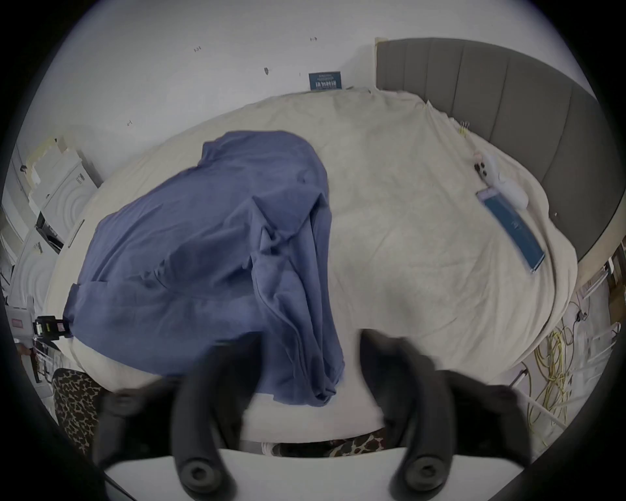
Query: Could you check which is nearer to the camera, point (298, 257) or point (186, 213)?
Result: point (298, 257)
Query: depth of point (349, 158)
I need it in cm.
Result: 26.7 centimetres
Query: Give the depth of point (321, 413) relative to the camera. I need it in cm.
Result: 11.1 centimetres
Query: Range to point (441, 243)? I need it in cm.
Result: 17.4 centimetres
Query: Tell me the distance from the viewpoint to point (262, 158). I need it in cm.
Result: 34.1 centimetres
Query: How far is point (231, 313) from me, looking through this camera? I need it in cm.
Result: 18.9 centimetres
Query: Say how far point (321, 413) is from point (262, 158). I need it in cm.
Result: 40.8 centimetres
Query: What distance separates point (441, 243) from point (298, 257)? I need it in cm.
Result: 16.3 centimetres
